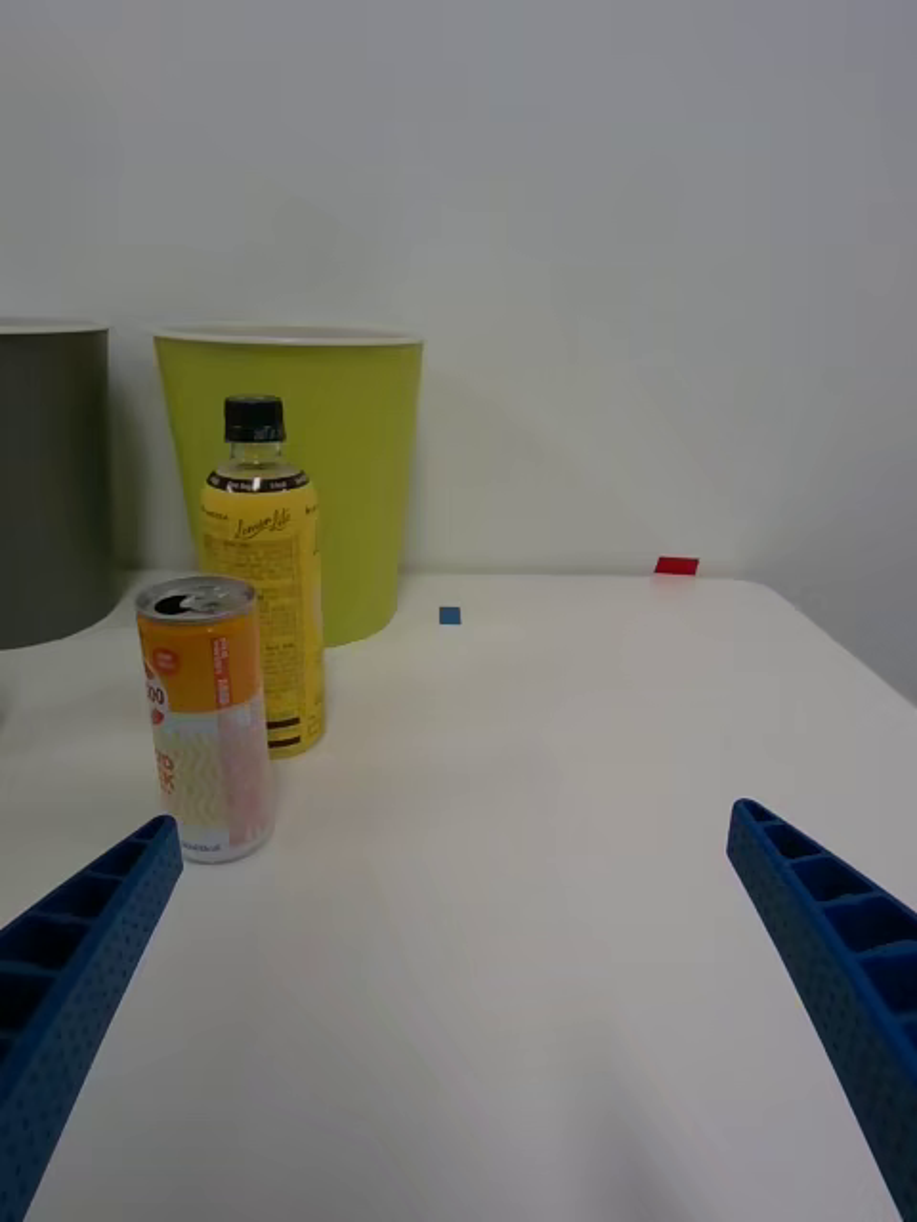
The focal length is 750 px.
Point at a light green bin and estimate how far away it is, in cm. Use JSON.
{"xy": [352, 413], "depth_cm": 50.9}
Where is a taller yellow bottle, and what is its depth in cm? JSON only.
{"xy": [262, 520], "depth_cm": 38.7}
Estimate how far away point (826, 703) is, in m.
0.543
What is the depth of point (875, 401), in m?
0.704
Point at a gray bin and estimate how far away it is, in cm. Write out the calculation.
Pixel: (56, 516)
Opposite edges: (58, 321), (58, 636)
Size in pixels = 636 − 321 = 315 px
True size ≈ 23.0 cm
Depth = focal length × true size ÷ size in pixels = 750 × 23.0 ÷ 315 = 54.8 cm
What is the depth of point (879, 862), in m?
0.391
